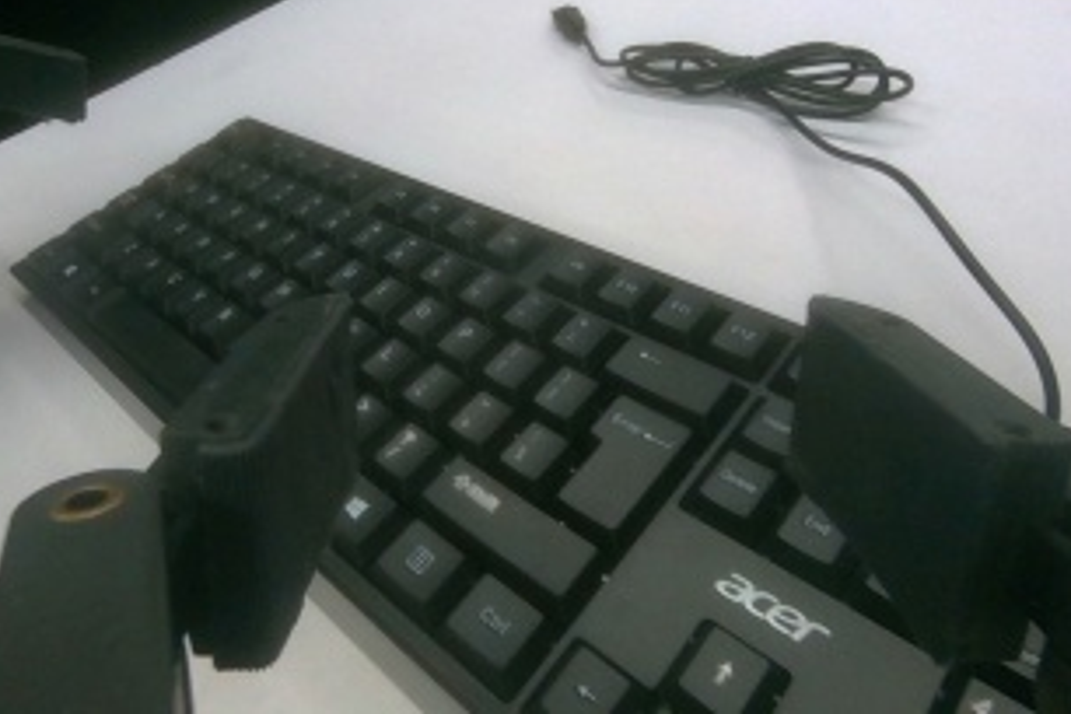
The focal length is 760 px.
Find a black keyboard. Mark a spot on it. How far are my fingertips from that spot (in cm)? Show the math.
Where the fingertips would meet: pixel (566, 338), depth: about 11.2 cm
Black keyboard: pixel (586, 551), depth: about 16.9 cm
Ahead = object depth - fingertip depth = 16.9 - 11.2 = 5.7 cm
Right of the fingertips: about 0.9 cm
Down from the fingertips: about 5.1 cm
Total distance = sqrt(ahead^2 + right^2 + down^2) = sqrt(5.7^2 + 0.9^2 + 5.1^2) = 7.7 cm
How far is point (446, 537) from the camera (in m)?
0.186
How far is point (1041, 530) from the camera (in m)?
0.067
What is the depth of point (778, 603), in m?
0.156
